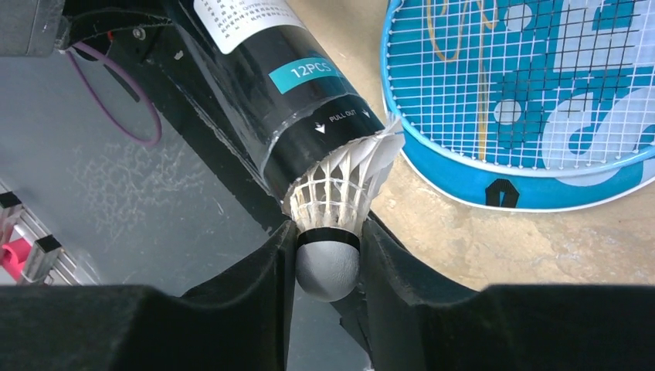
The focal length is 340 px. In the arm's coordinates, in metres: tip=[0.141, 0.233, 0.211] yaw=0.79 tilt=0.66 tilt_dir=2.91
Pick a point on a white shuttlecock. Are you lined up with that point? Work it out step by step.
White shuttlecock: pixel (330, 197)
Going straight down, the gripper lands at: (330, 225)
Gap right in the picture ≈ 0.001 m
Gap up in the picture ≈ 0.016 m
Picture right, in the arm's axes = (cos(yaw), sin(yaw)) = (cos(0.79), sin(0.79)) = (0.704, 0.710)
Picture up, in the arm's axes = (-sin(yaw), cos(yaw)) = (-0.710, 0.704)
Move = gap right · picture right + gap up · picture up = 0.001 · (0.704, 0.710) + 0.016 · (-0.710, 0.704) = (-0.011, 0.012) m
Target = tip + move = (0.141, 0.233) + (-0.011, 0.012) = (0.130, 0.245) m
Distance to move = √((-0.011)² + 0.012²) = 0.016 m
Lined up (within 0.02 m)? 0.016 < 0.02, so yes
